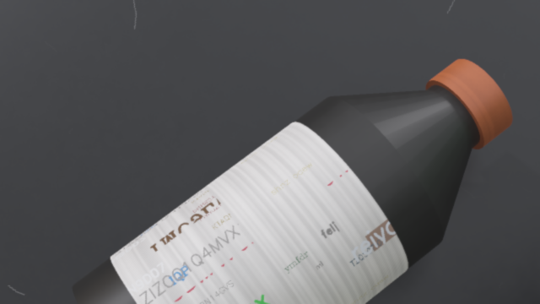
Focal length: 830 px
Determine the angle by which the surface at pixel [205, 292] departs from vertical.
89°.
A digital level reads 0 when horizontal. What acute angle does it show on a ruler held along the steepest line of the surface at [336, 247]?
26°.
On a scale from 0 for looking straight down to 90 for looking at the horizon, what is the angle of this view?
15°.
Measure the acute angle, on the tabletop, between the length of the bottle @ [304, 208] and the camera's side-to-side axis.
37°.
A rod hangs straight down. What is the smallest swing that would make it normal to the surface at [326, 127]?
37°.
